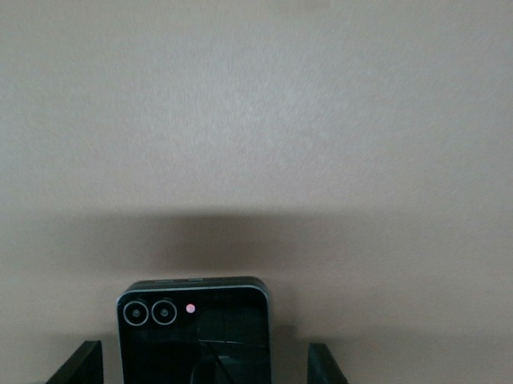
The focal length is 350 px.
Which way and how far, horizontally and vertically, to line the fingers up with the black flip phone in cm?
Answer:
The in-plane displacement between the gripper axis and the black flip phone amounts to 0.3 centimeters left and 1.8 centimeters up.
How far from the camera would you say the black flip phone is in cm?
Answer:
By my estimate, the black flip phone is 14.1 centimeters from the camera.
